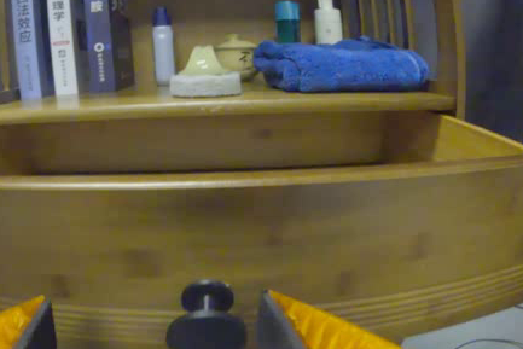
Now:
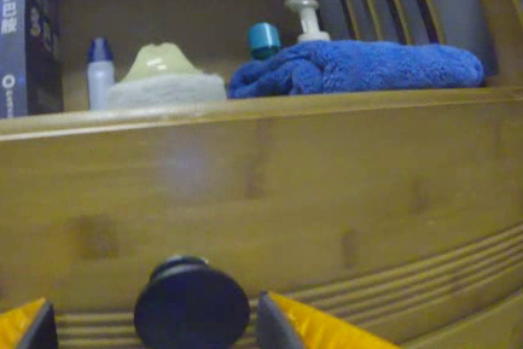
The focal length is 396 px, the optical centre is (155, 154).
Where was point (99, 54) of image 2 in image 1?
[161, 19]
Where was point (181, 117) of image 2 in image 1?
[208, 106]
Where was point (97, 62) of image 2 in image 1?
[159, 25]
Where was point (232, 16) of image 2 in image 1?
out of view
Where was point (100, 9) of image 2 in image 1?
out of view
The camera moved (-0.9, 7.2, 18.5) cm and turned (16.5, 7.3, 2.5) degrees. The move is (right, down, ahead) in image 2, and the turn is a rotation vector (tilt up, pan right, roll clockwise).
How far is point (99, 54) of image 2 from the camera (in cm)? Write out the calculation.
In image 1: (161, 19)
Lens distortion: too large to triangulate
Depth by eye: about 43.2 cm
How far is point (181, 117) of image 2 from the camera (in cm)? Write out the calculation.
In image 1: (208, 106)
Lens distortion: too large to triangulate
Depth by eye: about 17.8 cm
